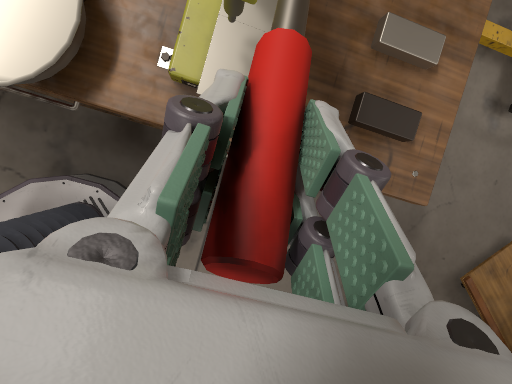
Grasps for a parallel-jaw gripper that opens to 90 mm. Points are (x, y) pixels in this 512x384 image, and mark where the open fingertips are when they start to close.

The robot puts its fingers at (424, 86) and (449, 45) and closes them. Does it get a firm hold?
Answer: No

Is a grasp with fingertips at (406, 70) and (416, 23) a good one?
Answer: Yes

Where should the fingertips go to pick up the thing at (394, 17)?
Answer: [[388, 65], [397, 13]]

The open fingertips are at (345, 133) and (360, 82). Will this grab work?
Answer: No

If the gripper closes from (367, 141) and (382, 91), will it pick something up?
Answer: Yes

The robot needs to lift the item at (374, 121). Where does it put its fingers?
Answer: [[375, 142], [393, 97]]

